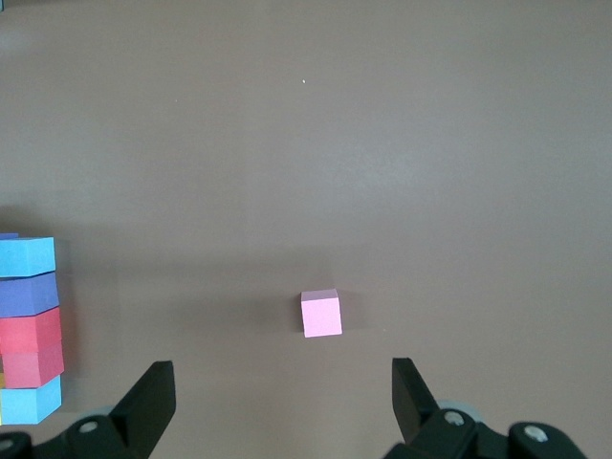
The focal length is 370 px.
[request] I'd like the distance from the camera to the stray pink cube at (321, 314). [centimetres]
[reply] The stray pink cube at (321, 314) sits about 59.3 centimetres away.
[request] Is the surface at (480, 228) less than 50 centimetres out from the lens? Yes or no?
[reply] No
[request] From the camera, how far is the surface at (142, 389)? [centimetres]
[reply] Maybe 12.2 centimetres.
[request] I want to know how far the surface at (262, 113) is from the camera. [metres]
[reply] Looks like 0.625 metres.
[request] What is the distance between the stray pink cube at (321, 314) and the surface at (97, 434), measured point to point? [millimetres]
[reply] Around 506 millimetres.
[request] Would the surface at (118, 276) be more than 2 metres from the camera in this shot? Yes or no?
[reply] No
